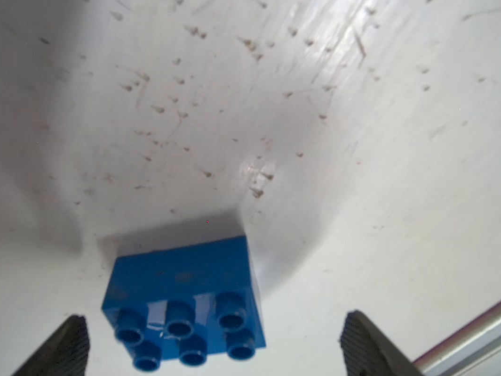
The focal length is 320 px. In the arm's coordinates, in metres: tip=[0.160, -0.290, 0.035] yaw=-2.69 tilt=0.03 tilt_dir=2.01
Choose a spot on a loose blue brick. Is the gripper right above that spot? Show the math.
Loose blue brick: pixel (184, 288)
Spot straight below the gripper: (211, 319)
Offset right in the image ≈ -0.008 m
Offset up in the image ≈ 0.007 m
Image right, in the arm's axes = (cos(yaw), sin(yaw)) = (cos(-2.69), sin(-2.69)) = (-0.900, -0.436)
Image up, in the arm's axes = (-sin(yaw), cos(yaw)) = (0.436, -0.900)
Move = offset right × image right + offset up × image up = -0.008 × (-0.900, -0.436) + 0.007 × (0.436, -0.900) = (0.010, -0.003) m
Goal = tip + move = (0.160, -0.290) + (0.010, -0.003) = (0.170, -0.293) m
Distance to move = √(0.010² + (-0.003)²) = 0.010 m
Lined up (within 0.02 m)? 0.010 < 0.02, so yes
